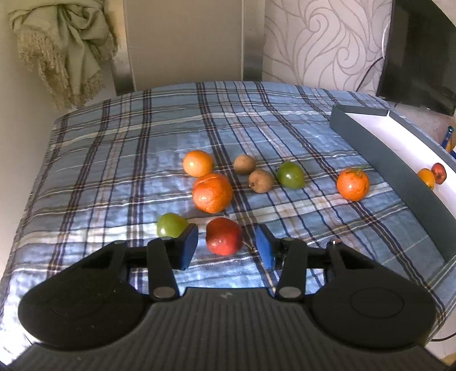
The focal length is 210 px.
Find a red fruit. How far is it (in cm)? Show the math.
Location: (224, 237)
Endpoints: (223, 256), (225, 218)
Size in pixels = sqrt((225 - 223)^2 + (256 - 218)^2) = 38 px
Real size: about 2.6 cm
Distance = focal length * real size / size in pixels = 210 * 2.6 / 38 = 14.4 cm
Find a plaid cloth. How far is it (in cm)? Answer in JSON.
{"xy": [114, 157], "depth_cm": 27.5}
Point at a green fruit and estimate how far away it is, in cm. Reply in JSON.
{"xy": [170, 226], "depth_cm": 16.8}
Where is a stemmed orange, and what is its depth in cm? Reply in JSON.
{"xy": [352, 184], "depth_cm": 20.0}
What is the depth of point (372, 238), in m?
0.17
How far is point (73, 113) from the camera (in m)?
0.35
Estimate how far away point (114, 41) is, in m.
0.39
